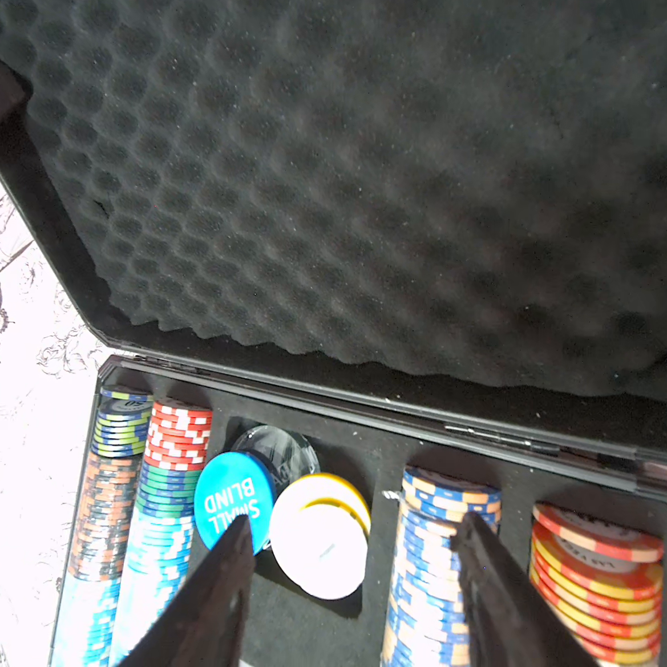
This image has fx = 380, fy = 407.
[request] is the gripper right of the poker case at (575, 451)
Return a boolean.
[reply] False
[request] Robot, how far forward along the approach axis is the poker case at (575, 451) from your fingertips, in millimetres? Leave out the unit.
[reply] 47
